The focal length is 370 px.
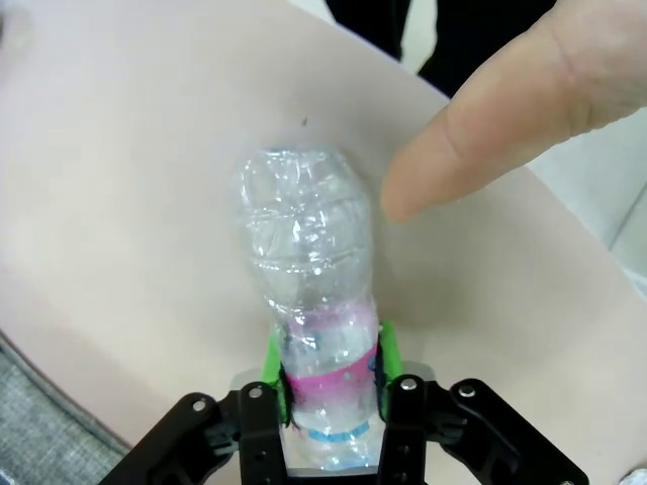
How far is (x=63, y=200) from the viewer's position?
0.172 meters

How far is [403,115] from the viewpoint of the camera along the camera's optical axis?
152mm

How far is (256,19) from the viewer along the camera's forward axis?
5.77 inches

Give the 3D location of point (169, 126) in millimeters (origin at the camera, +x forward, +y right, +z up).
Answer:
(160, -73, 60)

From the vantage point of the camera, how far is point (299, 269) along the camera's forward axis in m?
0.128

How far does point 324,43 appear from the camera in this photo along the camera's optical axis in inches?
5.80

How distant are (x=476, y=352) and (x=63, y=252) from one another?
234 mm

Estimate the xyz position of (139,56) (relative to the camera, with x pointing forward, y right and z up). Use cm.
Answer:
(15.3, -9.3, 10.0)

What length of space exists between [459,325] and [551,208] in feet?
0.242

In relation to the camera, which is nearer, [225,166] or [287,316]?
[287,316]

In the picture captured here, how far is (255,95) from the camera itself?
6.09 inches

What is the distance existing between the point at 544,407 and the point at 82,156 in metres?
0.298

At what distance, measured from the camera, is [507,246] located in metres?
0.160

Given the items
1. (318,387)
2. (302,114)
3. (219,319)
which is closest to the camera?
(318,387)

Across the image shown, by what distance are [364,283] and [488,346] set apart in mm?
86

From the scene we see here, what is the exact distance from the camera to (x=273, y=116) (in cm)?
15.6

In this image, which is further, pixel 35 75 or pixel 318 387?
pixel 35 75
